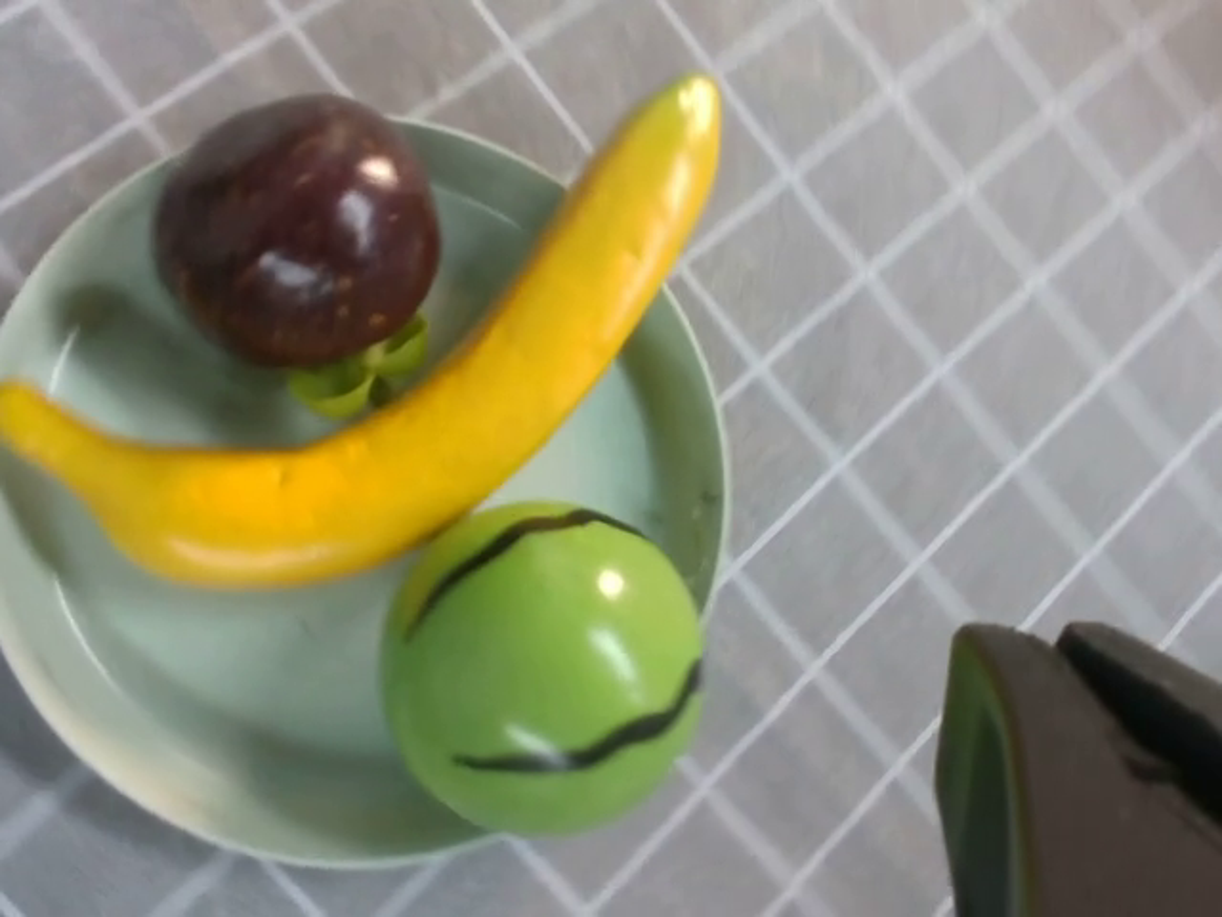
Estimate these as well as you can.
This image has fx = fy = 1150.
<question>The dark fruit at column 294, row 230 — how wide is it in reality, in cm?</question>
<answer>6 cm</answer>
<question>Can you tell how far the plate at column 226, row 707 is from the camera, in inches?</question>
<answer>11 in</answer>
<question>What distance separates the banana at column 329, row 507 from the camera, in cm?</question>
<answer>27 cm</answer>
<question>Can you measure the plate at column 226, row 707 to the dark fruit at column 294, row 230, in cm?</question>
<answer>12 cm</answer>
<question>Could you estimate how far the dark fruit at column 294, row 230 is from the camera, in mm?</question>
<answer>255 mm</answer>
